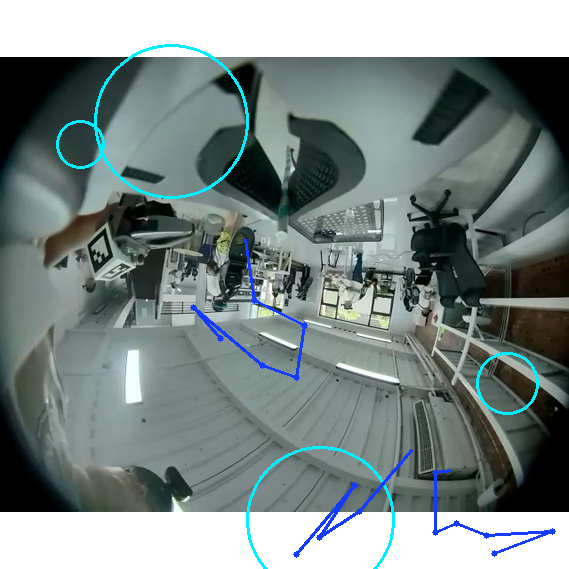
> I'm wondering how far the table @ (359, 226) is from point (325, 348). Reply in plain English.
roughly 3.86 meters
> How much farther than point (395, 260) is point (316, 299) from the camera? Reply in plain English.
Point (316, 299) is 2.15 meters farther back.
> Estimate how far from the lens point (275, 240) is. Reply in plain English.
3.31 meters from the camera.
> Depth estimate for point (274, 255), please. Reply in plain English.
Estimated at 4.67 meters.
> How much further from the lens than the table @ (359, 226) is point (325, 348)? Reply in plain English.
2.97 meters farther.
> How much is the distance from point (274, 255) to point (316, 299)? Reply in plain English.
Roughly 2.46 meters.
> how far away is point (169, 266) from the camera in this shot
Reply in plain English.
Roughly 4.23 meters.
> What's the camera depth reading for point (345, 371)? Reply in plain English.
It's roughly 2.11 meters from the lens.
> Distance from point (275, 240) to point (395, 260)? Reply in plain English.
They're about 3.53 meters apart.
